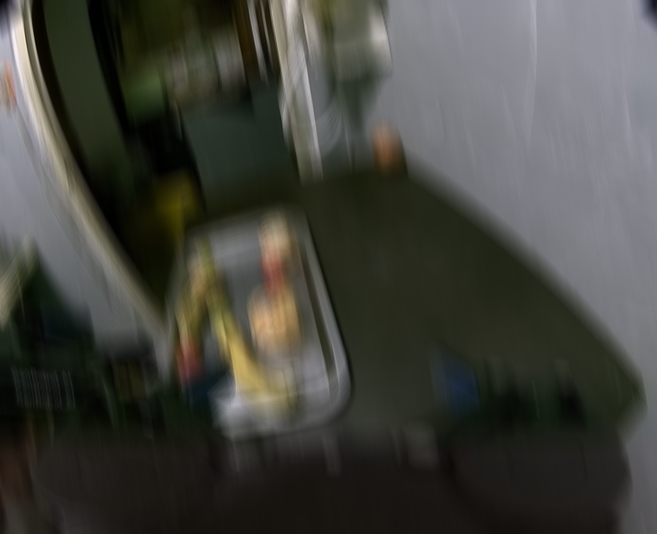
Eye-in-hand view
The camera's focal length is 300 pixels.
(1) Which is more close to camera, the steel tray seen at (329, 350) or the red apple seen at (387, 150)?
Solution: steel tray
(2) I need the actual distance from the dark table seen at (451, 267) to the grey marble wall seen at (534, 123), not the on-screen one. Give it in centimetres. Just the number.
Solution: 23.0
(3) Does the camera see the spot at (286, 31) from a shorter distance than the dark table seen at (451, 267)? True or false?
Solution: False.
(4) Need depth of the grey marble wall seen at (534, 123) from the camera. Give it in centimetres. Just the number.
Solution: 28.9
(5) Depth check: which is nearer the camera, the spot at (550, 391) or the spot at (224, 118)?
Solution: spot at (550, 391)
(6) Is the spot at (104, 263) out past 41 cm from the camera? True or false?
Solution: True.
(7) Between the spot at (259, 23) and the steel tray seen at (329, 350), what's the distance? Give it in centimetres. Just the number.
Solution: 192.0
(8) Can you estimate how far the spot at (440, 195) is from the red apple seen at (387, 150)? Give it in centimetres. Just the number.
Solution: 15.5
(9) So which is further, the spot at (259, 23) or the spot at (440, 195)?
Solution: spot at (259, 23)
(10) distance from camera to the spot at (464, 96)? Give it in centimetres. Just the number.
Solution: 38.3
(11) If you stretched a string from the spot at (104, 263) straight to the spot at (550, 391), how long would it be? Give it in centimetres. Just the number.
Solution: 111.3
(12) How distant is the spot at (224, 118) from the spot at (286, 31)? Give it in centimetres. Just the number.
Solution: 51.3
